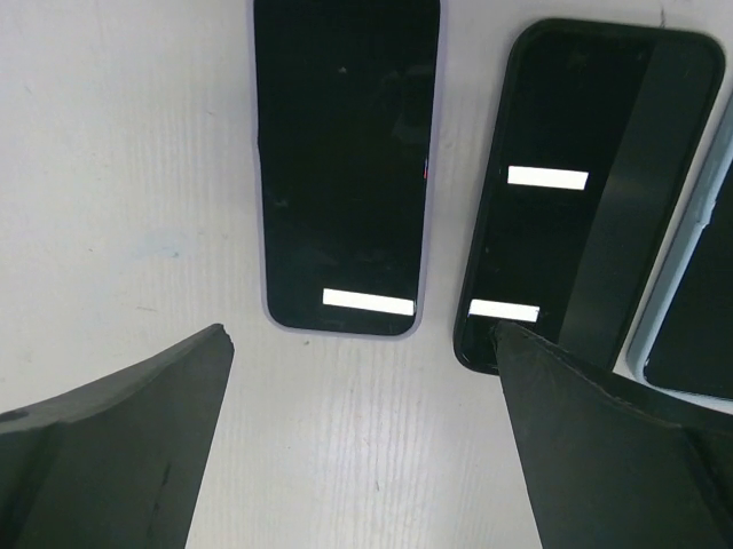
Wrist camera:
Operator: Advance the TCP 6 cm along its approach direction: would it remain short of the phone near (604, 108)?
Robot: yes
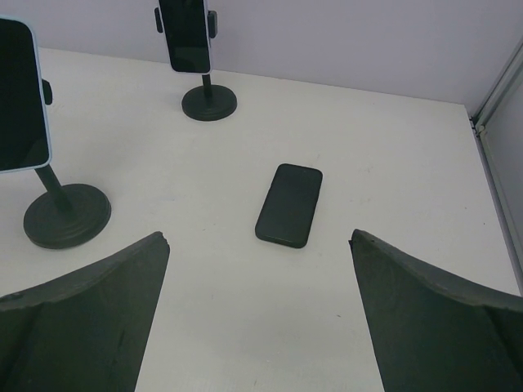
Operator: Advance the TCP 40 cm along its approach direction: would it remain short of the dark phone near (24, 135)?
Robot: no
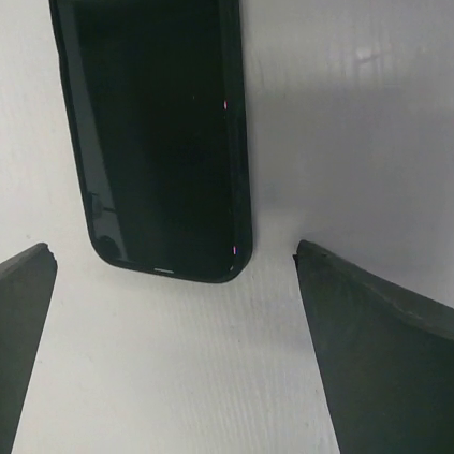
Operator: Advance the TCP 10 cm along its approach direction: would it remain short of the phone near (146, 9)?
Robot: no
